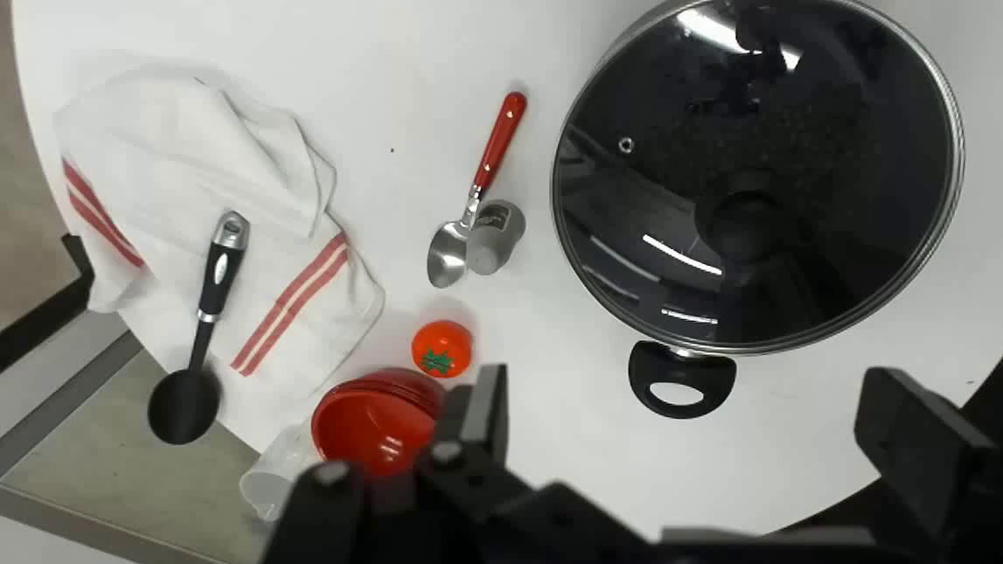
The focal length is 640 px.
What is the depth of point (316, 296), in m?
0.647
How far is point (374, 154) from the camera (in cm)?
56.1
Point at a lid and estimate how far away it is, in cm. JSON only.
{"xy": [813, 149], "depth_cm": 47.1}
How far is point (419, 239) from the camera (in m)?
0.603
